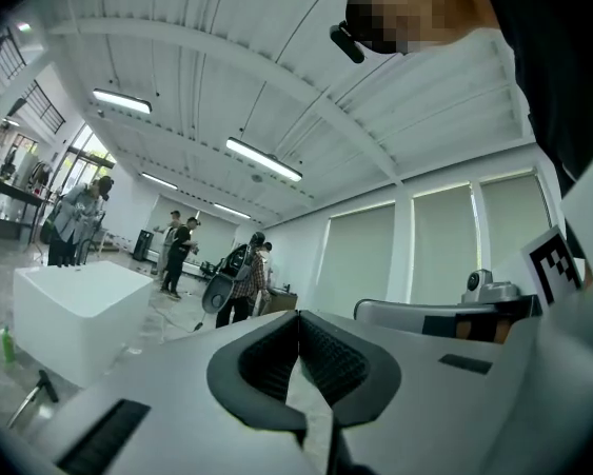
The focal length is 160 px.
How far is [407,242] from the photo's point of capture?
6.033ft

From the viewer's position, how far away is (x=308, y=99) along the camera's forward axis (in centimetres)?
126.8

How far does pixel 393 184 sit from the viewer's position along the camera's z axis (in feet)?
7.38

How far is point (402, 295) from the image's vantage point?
1.68m

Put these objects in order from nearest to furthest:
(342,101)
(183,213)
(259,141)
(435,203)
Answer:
(342,101) < (435,203) < (259,141) < (183,213)

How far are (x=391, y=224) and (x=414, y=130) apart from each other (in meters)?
1.34

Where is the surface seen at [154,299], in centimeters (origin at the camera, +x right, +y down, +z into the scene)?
(-252.6, 111.5, 218.8)

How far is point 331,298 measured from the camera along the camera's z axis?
272.2cm

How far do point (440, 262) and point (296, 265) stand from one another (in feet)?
9.43

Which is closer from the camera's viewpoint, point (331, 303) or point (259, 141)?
point (259, 141)

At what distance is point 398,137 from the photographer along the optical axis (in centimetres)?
153.0

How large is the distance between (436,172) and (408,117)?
94.9cm

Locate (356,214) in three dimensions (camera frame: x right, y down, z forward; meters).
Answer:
(1.126, -0.435, 2.871)

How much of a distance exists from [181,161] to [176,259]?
2.31 metres

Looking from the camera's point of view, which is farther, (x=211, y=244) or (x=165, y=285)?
(x=211, y=244)

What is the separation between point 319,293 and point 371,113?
2.94 m

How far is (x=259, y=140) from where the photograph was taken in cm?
218.2

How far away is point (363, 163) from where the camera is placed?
213.7 cm

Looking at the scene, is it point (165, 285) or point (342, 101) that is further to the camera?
point (165, 285)

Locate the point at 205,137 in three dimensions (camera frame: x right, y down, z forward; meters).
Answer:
(-1.557, -1.717, 2.258)

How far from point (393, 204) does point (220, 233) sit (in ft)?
16.20

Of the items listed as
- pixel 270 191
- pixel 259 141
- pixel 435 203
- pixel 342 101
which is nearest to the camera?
pixel 342 101

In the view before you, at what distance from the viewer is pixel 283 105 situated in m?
1.53
